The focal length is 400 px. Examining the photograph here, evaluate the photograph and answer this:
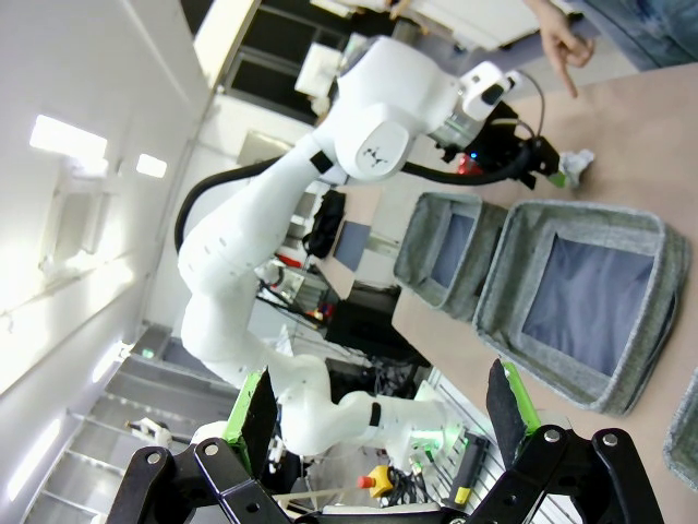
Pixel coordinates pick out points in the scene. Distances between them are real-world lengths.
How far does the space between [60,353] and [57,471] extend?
1026 millimetres

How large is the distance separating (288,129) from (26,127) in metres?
4.317

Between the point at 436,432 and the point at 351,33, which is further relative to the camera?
the point at 351,33

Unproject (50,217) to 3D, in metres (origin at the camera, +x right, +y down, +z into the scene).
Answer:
(-2.077, -0.368, 2.158)

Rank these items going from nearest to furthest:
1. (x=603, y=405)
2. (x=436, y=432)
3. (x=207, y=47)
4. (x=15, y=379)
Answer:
(x=603, y=405), (x=436, y=432), (x=15, y=379), (x=207, y=47)

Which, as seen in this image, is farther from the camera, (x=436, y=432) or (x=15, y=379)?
(x=15, y=379)

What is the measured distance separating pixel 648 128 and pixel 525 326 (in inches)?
13.88

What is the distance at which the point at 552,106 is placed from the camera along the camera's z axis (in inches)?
25.30

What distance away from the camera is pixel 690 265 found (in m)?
0.325

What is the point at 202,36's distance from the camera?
4.328 metres

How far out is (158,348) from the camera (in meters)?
5.484

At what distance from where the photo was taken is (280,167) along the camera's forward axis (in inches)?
20.88

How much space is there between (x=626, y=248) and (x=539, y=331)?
182 mm

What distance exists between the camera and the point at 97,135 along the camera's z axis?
2.586 metres

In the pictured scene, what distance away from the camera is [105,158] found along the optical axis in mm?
2880

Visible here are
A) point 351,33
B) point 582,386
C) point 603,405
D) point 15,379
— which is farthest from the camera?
point 351,33

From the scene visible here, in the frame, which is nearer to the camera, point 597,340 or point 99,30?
point 597,340

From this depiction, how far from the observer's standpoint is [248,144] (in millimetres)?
5565

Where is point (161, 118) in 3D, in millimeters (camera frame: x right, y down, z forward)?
(-2261, -1810, 4101)

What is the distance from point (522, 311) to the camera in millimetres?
579

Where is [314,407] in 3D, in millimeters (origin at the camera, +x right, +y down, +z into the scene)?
(-80, 284, 795)

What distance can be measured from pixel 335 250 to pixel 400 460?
67.57 inches

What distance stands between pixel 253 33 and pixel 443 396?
18.311ft
